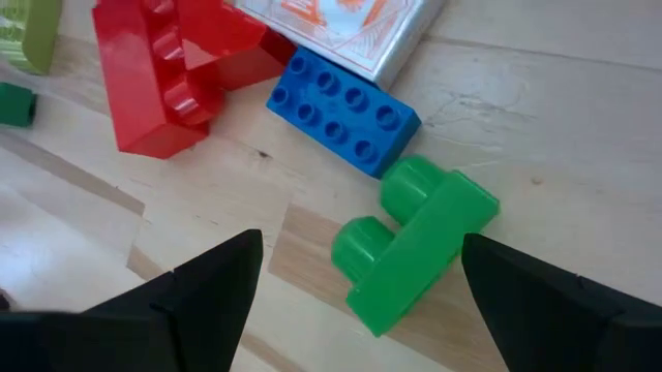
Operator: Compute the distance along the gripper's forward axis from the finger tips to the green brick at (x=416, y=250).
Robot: 0.7 centimeters
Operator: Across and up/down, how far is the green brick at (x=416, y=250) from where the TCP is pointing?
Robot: right by 1.9 centimeters, down by 0.6 centimeters
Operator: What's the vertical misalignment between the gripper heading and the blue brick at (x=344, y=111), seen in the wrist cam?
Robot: up by 3.6 centimeters
